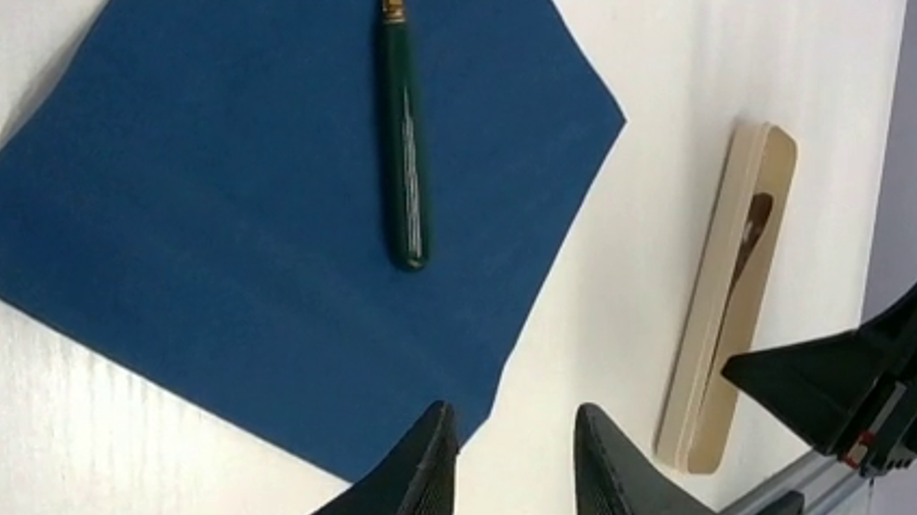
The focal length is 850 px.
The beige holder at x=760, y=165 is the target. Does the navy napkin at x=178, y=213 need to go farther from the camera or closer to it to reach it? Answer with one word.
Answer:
farther
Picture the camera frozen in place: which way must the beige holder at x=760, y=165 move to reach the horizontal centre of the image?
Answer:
left
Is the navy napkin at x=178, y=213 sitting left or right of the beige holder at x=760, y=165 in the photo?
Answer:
left
